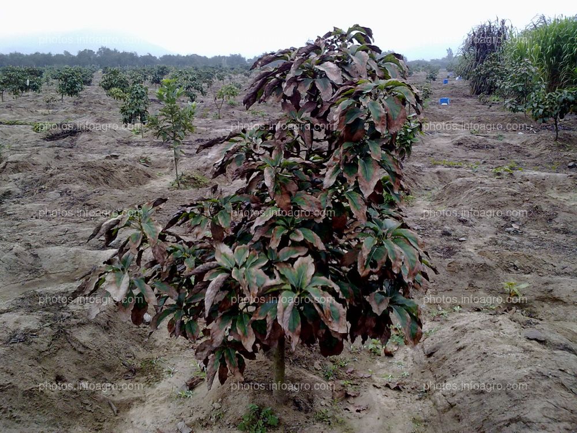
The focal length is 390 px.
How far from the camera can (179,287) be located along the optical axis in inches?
84.0

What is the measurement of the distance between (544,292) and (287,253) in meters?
3.16

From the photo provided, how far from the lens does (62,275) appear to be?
3830 millimetres

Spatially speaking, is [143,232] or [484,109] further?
[484,109]

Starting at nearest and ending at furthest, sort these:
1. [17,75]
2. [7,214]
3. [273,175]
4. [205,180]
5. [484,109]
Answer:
[273,175]
[7,214]
[205,180]
[484,109]
[17,75]

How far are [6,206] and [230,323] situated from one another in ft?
20.4

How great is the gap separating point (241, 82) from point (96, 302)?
3231cm

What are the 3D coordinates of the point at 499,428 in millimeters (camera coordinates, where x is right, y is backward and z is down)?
(1162, -2150, 1165)

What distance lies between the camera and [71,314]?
10.3ft

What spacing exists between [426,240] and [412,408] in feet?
9.36

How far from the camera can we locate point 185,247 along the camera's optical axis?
219 centimetres

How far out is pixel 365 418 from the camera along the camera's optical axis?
2.55 metres

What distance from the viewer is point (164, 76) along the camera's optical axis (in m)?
29.5

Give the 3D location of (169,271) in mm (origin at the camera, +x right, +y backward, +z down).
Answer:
(-643, -2111, 294)

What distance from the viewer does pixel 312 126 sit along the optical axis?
6.38 ft

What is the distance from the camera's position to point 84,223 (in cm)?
552

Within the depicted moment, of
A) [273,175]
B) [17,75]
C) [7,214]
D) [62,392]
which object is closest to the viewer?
[273,175]

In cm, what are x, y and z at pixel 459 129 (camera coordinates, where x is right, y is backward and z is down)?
(540, -1236, -274)

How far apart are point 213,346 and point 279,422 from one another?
1074 mm

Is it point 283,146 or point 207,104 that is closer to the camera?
point 283,146

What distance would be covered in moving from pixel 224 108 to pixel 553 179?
1482cm

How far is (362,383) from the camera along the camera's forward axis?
9.56 ft

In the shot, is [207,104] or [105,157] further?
[207,104]
